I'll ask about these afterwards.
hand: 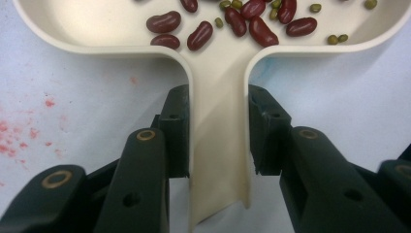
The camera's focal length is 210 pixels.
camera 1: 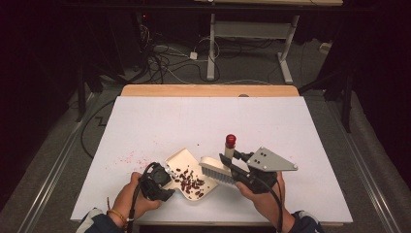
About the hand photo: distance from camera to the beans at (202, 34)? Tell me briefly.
The beans at (202, 34) sits about 9.2 centimetres away.
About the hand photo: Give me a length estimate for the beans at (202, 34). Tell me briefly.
Roughly 1.4 centimetres at its longest.
